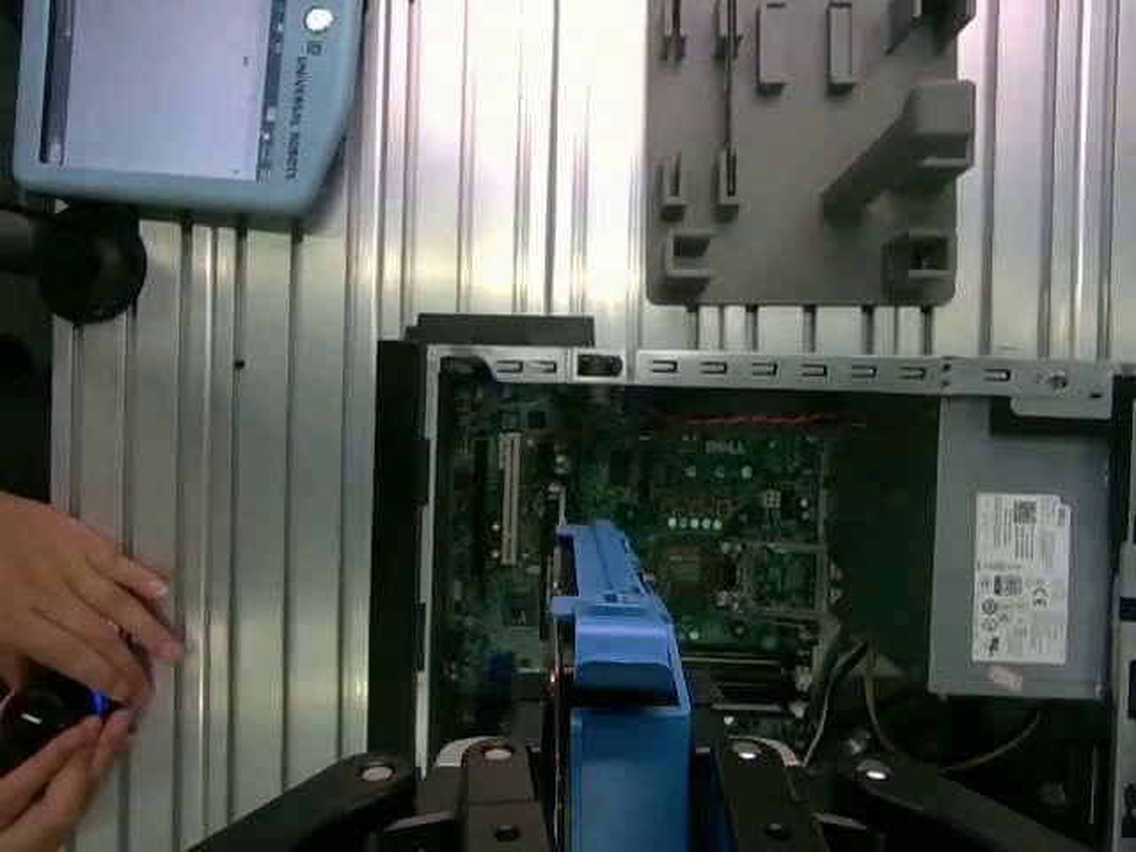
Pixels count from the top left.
Suppose the image is mirrored top-to-bottom; is the pendant then positioned higher in it than the disk?
no
Seen from the camera, does reaching the pendant from its right put the hand between the disk and the pendant?
yes
Which way should the camera turn, left or right, for the pendant to still be visible after whatever is at the centre of the current view has left the frame?
left
With y measured downward from the top of the image, whose center has the higher y number, the disk or the pendant?
the disk
If a lamp at the camera lit two equally pale objects, which would get less light, the disk or the pendant?
the pendant
